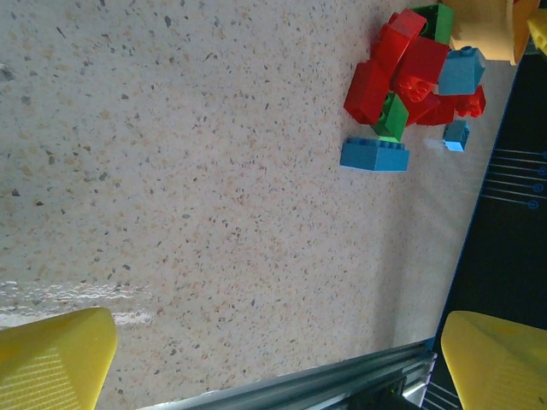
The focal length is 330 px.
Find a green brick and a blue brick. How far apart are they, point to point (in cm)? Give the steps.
Green brick: pixel (390, 125), depth ≈ 29.3 cm
Blue brick: pixel (462, 72), depth ≈ 30.6 cm
Gap across the image ≈ 9.0 cm
Depth gap = 30.6 − 29.3 = 1.3 cm
Straight-line distance = √(gap across the image² + depth gap²) = √(9.0² + 1.3²) = 9.1 cm
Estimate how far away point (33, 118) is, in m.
0.119
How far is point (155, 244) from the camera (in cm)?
16.6
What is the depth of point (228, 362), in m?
0.227
